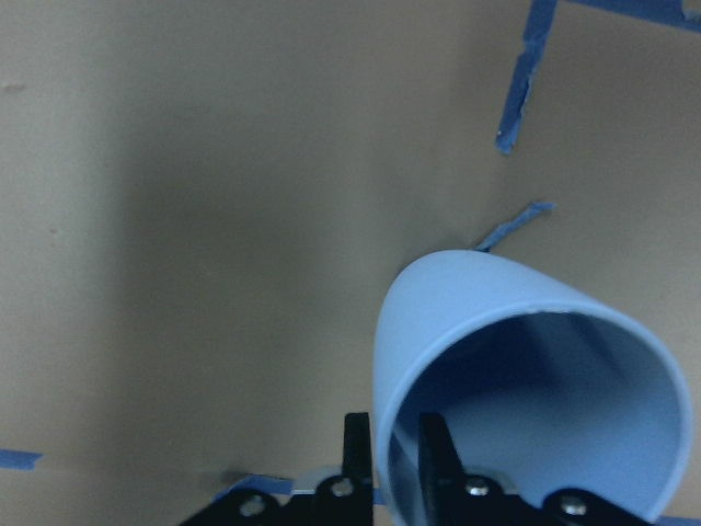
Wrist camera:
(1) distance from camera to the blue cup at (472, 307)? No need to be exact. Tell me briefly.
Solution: The camera is 5 inches from the blue cup at (472, 307).
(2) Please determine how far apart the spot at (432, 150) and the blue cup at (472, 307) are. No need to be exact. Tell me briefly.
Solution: Close to 3 inches.
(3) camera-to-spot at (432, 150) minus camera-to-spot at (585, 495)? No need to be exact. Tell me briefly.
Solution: Close to 4 inches.
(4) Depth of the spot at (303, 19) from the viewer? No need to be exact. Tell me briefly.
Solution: The depth is 7 inches.
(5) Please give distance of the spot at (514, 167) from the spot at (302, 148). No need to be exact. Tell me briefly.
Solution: Best guess: 3 inches.
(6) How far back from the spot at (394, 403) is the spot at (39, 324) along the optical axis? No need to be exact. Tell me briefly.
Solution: 3 inches farther.
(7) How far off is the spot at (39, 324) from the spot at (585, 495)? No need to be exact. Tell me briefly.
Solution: I'd say 8 inches.
